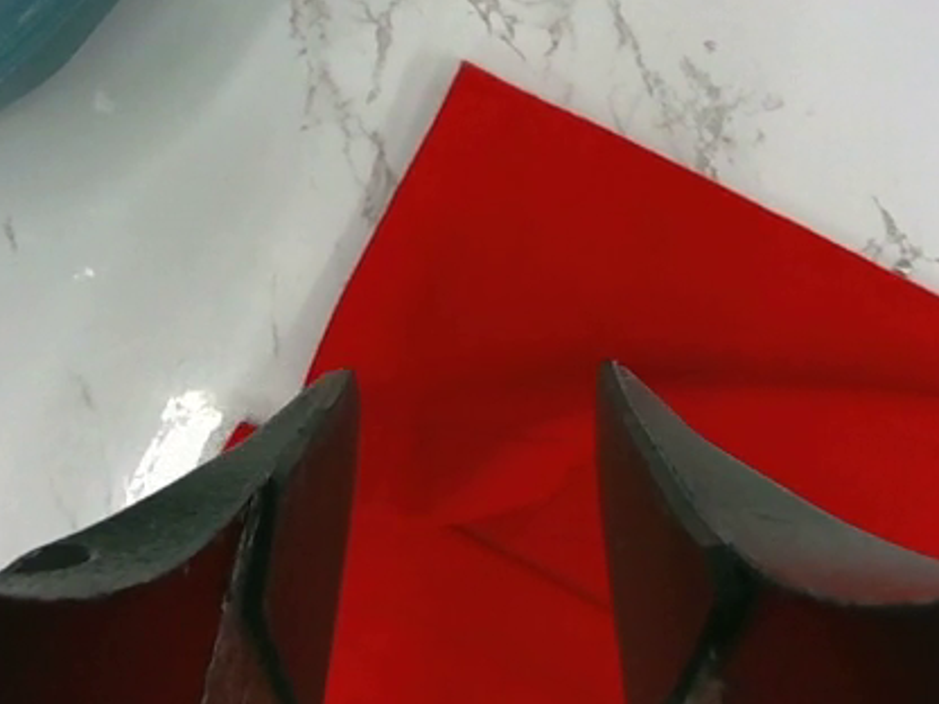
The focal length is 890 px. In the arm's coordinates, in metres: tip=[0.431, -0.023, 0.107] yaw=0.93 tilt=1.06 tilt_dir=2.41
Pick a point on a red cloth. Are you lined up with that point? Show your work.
Red cloth: at (542, 247)
Going straight down, the gripper lands at: (421, 411)
Gap right in the image ≈ 0.034 m
Gap up in the image ≈ 0.045 m
Image right, in the arm's axes = (cos(yaw), sin(yaw)) = (cos(0.93), sin(0.93)) = (0.598, 0.802)
Image up, in the arm's axes = (-sin(yaw), cos(yaw)) = (-0.802, 0.598)
Move = gap right * image right + gap up * image up = 0.034 * (0.598, 0.802) + 0.045 * (-0.802, 0.598) = (-0.016, 0.054) m
Goal = tip + move = (0.431, -0.023) + (-0.016, 0.054) = (0.415, 0.031) m
Length of the move = sqrt((-0.016)^2 + 0.054^2) = 0.056 m
Lined up (within 0.02 m)? 0.056 >= 0.02, so no
